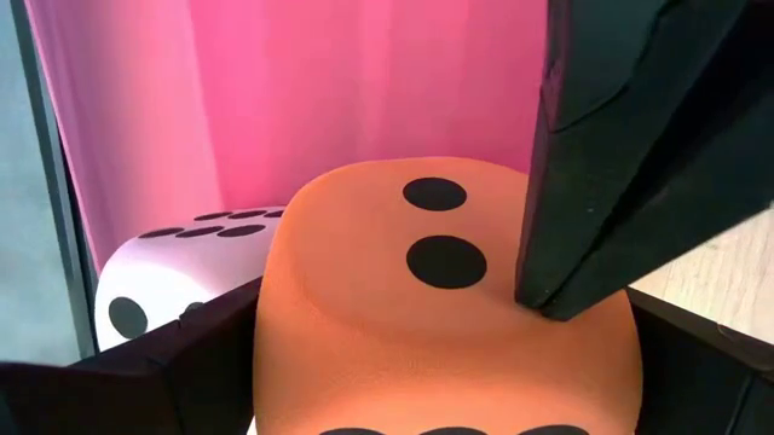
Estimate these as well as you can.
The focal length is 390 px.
Query: Is the arm lined up on the pink die at (x=159, y=272), give or take 1.5 in?
A. Yes B. No
Result: B.
Query: How close are the fingertips to the orange die at (x=422, y=315), distance-wise?
A. 1.5 in B. 1.0 in
Result: A.
